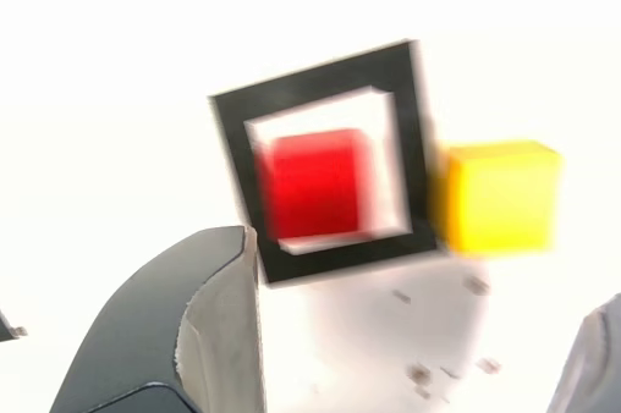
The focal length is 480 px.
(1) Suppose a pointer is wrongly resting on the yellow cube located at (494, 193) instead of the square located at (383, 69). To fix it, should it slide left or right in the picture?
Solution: Left
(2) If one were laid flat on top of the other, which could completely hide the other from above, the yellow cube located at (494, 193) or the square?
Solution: The square
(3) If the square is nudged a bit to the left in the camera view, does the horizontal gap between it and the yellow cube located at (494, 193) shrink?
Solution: No
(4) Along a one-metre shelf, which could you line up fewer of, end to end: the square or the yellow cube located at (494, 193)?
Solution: The square
